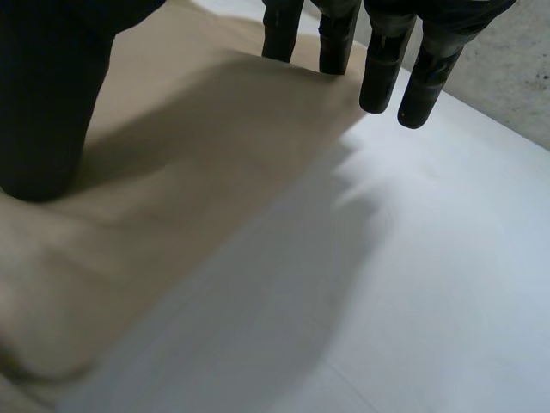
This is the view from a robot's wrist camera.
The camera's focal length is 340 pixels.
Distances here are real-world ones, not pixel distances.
<question>Determine the distance from pixel x=504, y=143 to pixel x=536, y=21. Answer in a sentence.</question>
<answer>The 3D distance between pixel x=504, y=143 and pixel x=536, y=21 comes to 0.167 m.</answer>
<question>Determine the distance from pixel x=521, y=21 to pixel x=479, y=69. Answer in a sentence.</question>
<answer>The 3D distance between pixel x=521, y=21 and pixel x=479, y=69 comes to 0.073 m.</answer>
<question>Determine the distance from pixel x=430, y=203 to pixel x=471, y=246. Answer in a sentence.</question>
<answer>The 3D distance between pixel x=430, y=203 and pixel x=471, y=246 comes to 0.052 m.</answer>
<question>From the camera's point of view, how much farther is pixel x=504, y=143 than pixel x=430, y=203? Answer in a sentence.</question>
<answer>Seen from the camera, pixel x=504, y=143 lies further off than pixel x=430, y=203 by about 0.135 m.</answer>
<question>what depth is pixel x=479, y=69 at
Answer in a sentence.</question>
<answer>The scene depth at pixel x=479, y=69 is 0.510 m.</answer>
<question>How far off is pixel x=471, y=246 from whoever took this picture? Answer in a sentence.</question>
<answer>The distance from the camera to pixel x=471, y=246 comes out to 0.306 m.</answer>
<question>From the camera's point of view, which is nearer: pixel x=496, y=219 or pixel x=536, y=21? Answer in a sentence.</question>
<answer>Of the two, pixel x=496, y=219 and pixel x=536, y=21, the one nearest the camera is pixel x=496, y=219.</answer>
